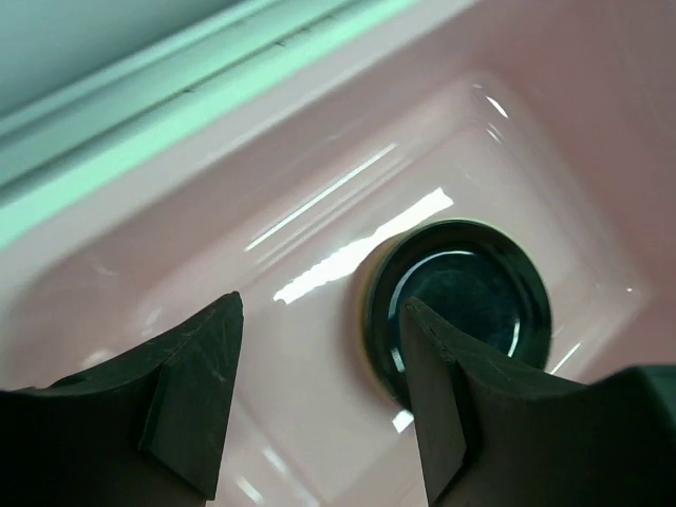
Operator: For pixel (x=506, y=250) and pixel (x=129, y=489), whose distance to the camera is larger?
Robot: Pixel (x=506, y=250) sits farther back.
Operator: For pixel (x=220, y=409) and pixel (x=473, y=72), whose distance to the camera is larger?
Robot: Pixel (x=473, y=72) sits farther back.
Operator: For pixel (x=275, y=35) and pixel (x=435, y=37), whose distance to the camera is larger?
Robot: Pixel (x=275, y=35) sits farther back.
Operator: How far away does pixel (x=350, y=365) sit from the point where this was shot?
Robot: The camera is 30.8cm from pixel (x=350, y=365).
Operator: Pixel (x=275, y=35) to pixel (x=473, y=72), how far?
Robot: About 17.0cm.
